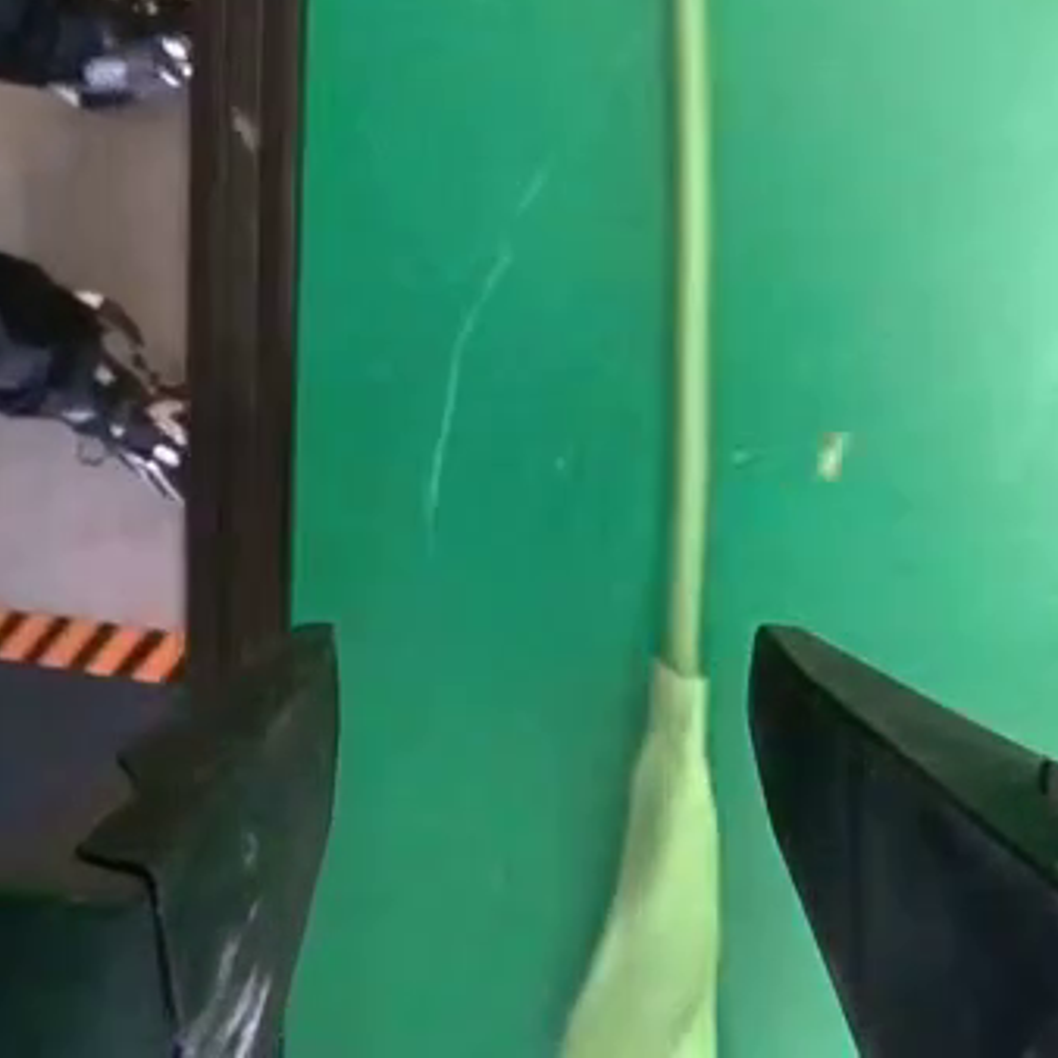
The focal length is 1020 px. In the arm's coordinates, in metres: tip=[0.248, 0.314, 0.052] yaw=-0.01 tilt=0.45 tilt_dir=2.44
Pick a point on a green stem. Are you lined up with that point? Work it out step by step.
Green stem: pixel (683, 402)
Spot straight below the gripper: (629, 602)
Offset right in the image ≈ 0.008 m
Offset up in the image ≈ 0.030 m
Image right, in the arm's axes = (cos(yaw), sin(yaw)) = (cos(-0.01), sin(-0.01)) = (1.000, -0.010)
Image up, in the arm's axes = (-sin(yaw), cos(yaw)) = (0.010, 1.000)
Move = offset right × image right + offset up × image up = 0.008 × (1.000, -0.010) + 0.030 × (0.010, 1.000) = (0.008, 0.030) m
Goal = tip + move = (0.248, 0.314) + (0.008, 0.030) = (0.256, 0.344) m
Distance to move = √(0.008² + 0.030²) = 0.031 m
Lined up (within 0.02 m)? 0.031 ≥ 0.02, so no
